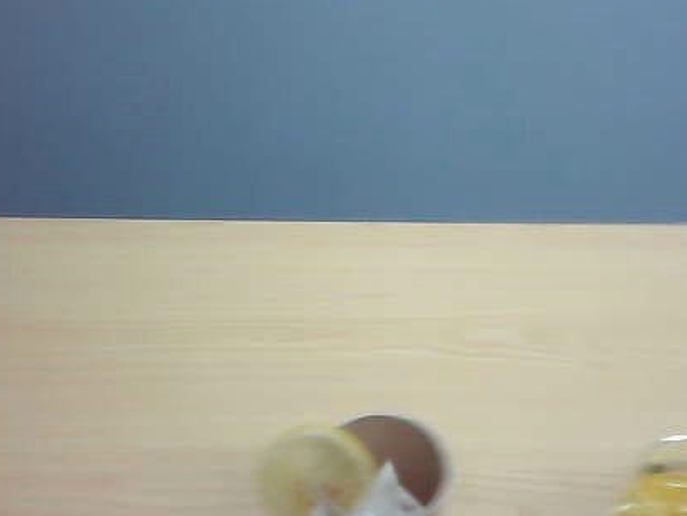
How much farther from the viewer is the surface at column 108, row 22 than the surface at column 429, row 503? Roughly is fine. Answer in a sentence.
The range offset of the surface at column 108, row 22 beyond the surface at column 429, row 503 is 0.9 metres.
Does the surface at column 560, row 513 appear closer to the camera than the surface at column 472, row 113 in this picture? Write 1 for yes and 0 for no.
1
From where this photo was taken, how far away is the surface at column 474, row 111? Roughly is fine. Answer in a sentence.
The depth of the surface at column 474, row 111 is 1.3 metres.
